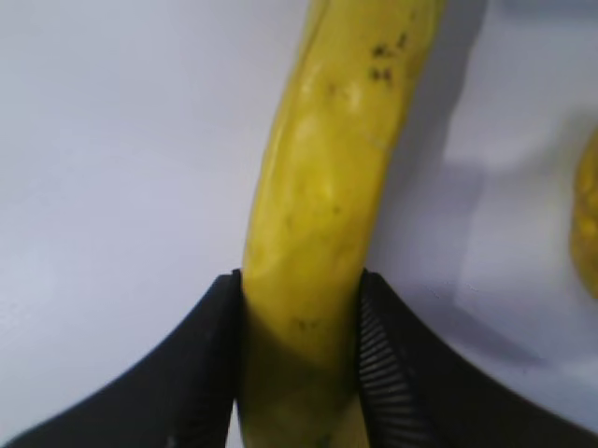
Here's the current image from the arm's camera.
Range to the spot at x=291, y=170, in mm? About 105 millimeters from the camera.
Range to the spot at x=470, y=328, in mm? About 153 millimeters from the camera.
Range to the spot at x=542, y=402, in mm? About 155 millimeters from the camera.
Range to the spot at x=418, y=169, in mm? About 151 millimeters from the camera.
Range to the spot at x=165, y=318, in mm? About 155 millimeters from the camera.
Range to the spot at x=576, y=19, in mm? About 143 millimeters from the camera.
